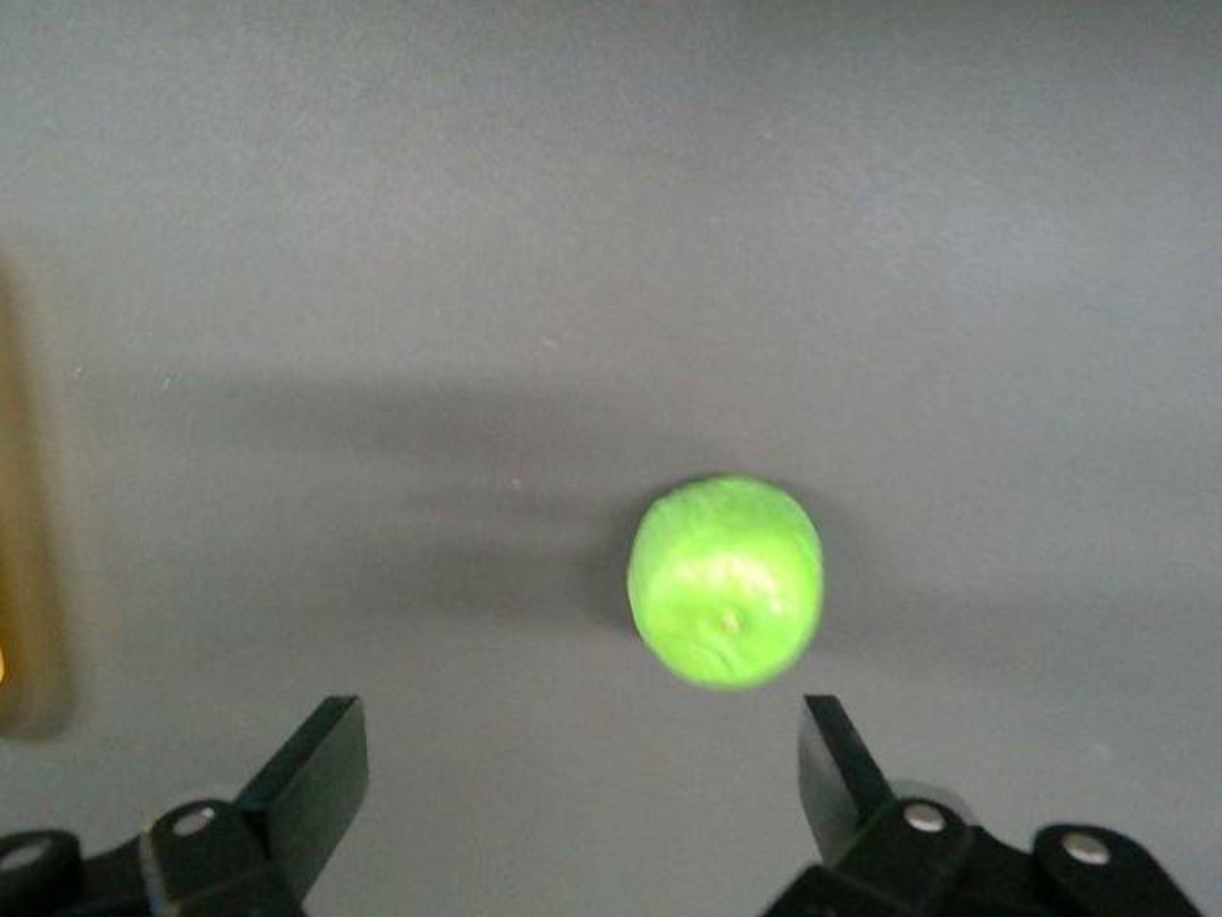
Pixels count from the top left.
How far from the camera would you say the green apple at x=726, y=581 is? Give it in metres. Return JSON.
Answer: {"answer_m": 0.248}
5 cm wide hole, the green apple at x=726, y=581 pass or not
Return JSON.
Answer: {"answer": false}
